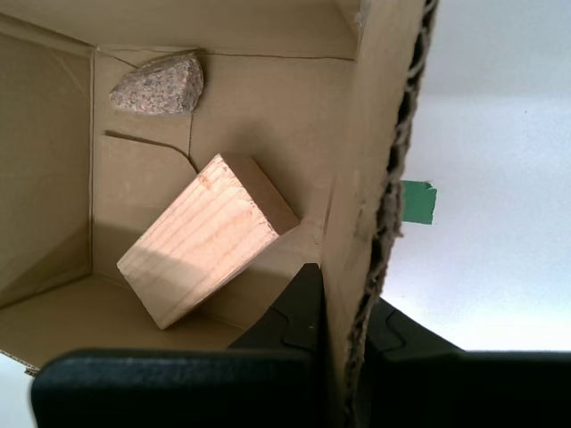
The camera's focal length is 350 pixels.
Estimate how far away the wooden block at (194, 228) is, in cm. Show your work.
Physical size ≈ 6.1 cm
Edge pixels: (173, 202), (233, 276)
Size in pixels = √((233 − 173)² + (276 − 202)²) = 95 px
Distance from the camera = focal length × physical size ÷ size in pixels = 350 × 6.1 ÷ 95 = 22.5 cm
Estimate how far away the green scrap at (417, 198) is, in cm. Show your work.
Physical size ≈ 2.5 cm
Edge pixels: (416, 222), (419, 182)
Size in pixels = √((419 − 416)² + (222 − 182)²) = 40 px
Distance from the camera = focal length × physical size ÷ size in pixels = 350 × 2.5 ÷ 40 = 21.9 cm
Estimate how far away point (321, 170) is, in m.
0.224
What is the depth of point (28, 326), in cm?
23.5
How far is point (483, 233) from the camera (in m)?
0.205
